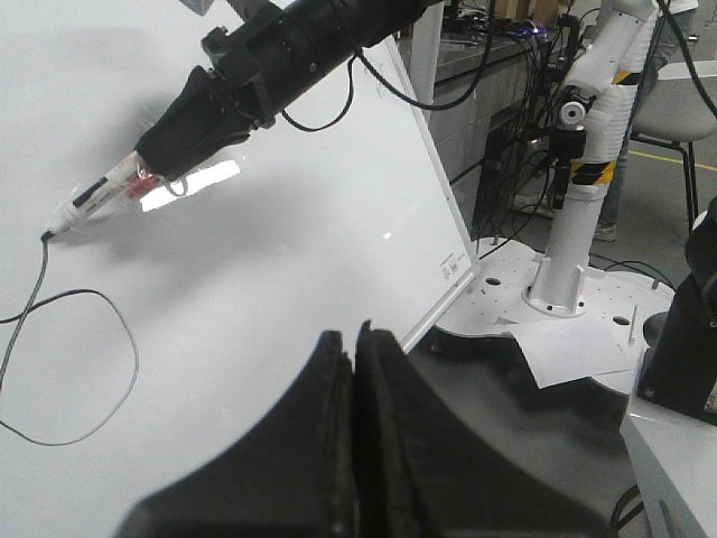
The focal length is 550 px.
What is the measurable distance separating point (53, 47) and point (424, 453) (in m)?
0.45

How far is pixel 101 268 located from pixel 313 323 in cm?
21.2

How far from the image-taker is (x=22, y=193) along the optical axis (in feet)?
1.23

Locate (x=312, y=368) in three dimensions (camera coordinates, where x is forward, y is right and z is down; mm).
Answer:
(102, -9, 23)

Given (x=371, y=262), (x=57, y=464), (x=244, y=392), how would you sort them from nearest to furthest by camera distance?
(x=57, y=464)
(x=244, y=392)
(x=371, y=262)

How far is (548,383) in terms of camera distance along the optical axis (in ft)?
5.28

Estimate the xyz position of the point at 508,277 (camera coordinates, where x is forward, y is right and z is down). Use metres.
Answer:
(2.179, 0.589, 0.131)

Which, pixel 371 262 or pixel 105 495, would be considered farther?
pixel 371 262

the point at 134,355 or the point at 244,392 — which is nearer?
the point at 134,355

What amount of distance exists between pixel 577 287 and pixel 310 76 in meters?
1.83

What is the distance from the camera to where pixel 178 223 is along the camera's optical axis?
459 millimetres

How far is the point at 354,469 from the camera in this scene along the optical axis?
0.10 m

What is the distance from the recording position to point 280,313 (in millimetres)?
521

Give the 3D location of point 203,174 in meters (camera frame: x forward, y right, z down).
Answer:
(0.486, -0.138, -0.062)

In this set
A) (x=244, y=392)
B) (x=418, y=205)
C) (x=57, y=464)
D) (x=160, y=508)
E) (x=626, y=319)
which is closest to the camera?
(x=160, y=508)

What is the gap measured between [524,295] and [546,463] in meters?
0.70

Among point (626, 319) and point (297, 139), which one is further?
point (626, 319)

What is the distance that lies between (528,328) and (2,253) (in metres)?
1.71

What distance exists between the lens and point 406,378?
95 millimetres

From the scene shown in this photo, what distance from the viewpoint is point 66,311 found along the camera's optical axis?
380 mm

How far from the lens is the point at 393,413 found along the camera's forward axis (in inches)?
3.21

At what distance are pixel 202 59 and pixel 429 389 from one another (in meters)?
0.49

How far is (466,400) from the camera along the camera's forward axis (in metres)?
1.71
